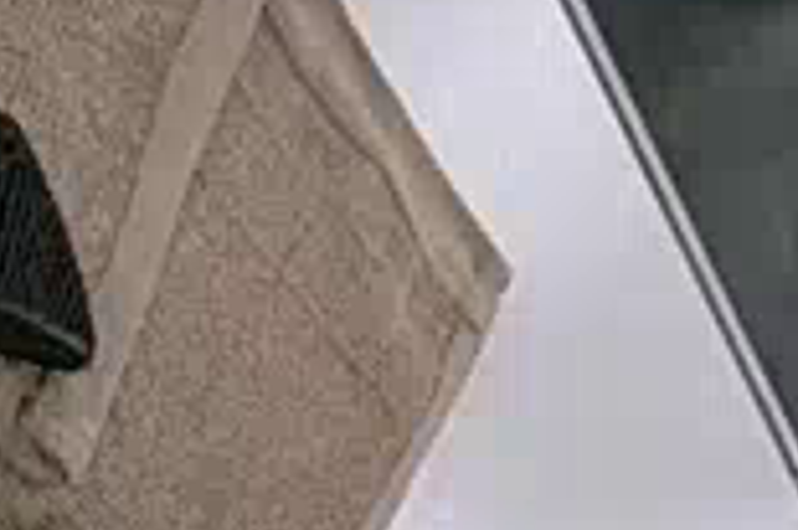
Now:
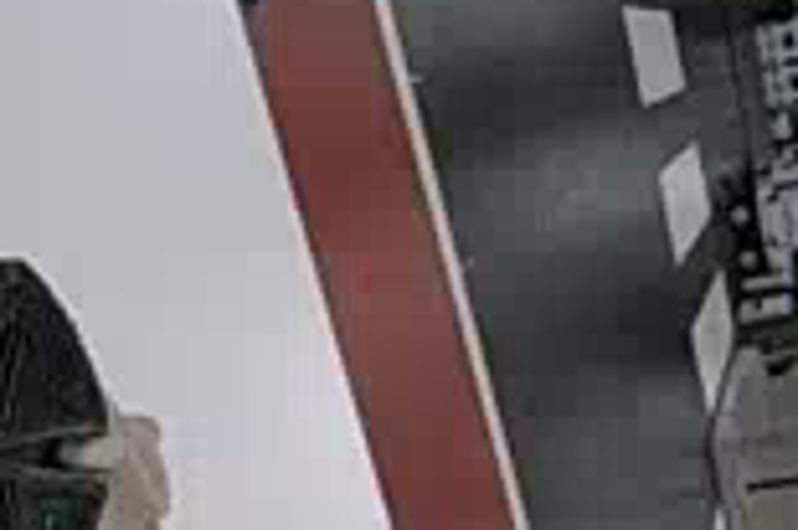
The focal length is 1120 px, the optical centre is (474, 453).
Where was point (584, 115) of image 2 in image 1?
out of view
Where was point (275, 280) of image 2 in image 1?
out of view
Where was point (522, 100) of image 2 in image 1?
out of view
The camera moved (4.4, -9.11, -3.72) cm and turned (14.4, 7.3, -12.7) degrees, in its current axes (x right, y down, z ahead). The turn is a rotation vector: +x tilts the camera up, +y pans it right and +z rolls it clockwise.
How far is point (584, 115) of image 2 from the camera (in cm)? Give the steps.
In image 1: out of view, so can't triangulate
Depth by eye ≈ 492.6 cm
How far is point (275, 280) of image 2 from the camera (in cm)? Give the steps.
In image 1: out of view, so can't triangulate
Depth by eye ≈ 48.1 cm
